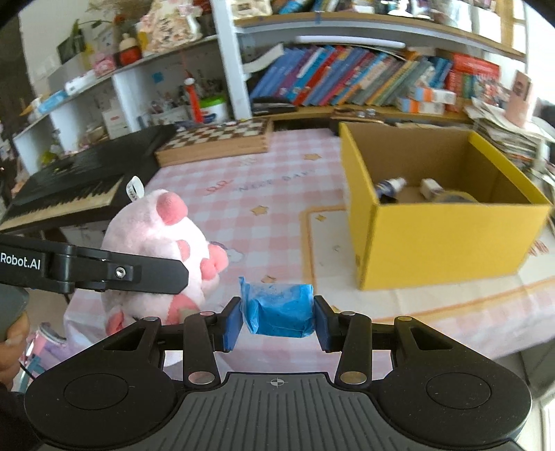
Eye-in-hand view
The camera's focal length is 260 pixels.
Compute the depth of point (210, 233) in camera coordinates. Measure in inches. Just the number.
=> 15
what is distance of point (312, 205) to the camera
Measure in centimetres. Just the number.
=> 40
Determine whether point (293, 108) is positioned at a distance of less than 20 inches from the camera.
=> No
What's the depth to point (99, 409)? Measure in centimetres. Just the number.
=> 4
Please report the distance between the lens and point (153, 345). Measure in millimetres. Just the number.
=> 70
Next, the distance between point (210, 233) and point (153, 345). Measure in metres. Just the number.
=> 0.32
